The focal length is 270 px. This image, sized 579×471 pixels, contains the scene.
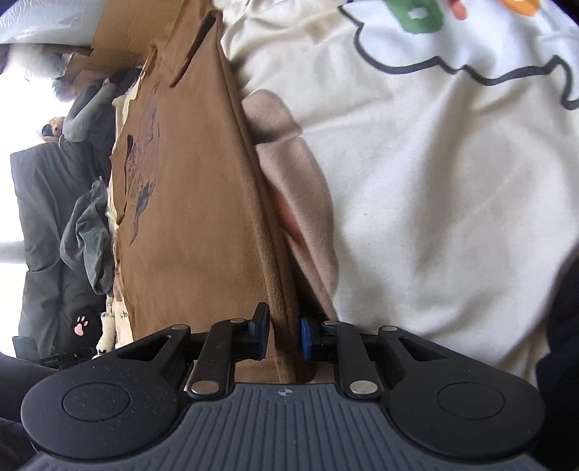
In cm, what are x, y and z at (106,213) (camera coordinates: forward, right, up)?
(65.5, -52.7, 9.5)

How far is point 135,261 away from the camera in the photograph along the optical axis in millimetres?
409

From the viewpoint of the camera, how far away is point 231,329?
0.288 ft

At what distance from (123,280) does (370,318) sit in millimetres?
589

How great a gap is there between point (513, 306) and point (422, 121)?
0.080 metres

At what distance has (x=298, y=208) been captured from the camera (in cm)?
13.3

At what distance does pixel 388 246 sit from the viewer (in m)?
0.105

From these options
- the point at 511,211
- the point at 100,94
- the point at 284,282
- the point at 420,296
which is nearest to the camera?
the point at 511,211

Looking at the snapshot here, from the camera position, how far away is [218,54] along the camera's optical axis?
205mm

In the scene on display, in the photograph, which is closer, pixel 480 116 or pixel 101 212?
pixel 480 116

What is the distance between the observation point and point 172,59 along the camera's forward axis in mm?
332

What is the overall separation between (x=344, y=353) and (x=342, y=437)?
33 mm

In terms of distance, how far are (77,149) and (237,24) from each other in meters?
0.931

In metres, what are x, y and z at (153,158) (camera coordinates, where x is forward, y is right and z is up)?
(0.347, -0.197, 0.129)

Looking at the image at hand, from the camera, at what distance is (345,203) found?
0.399ft

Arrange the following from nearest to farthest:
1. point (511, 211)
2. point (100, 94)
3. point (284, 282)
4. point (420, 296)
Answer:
point (511, 211)
point (420, 296)
point (284, 282)
point (100, 94)

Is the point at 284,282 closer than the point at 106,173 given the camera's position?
Yes

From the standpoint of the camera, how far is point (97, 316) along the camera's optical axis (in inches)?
30.54

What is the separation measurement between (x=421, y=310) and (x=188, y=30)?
452 millimetres

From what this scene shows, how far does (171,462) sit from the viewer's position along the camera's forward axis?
1.26 inches

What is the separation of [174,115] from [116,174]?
44.0 centimetres

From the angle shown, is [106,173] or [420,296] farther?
[106,173]

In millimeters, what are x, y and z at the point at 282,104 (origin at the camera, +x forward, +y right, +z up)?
(152, -3, 88)
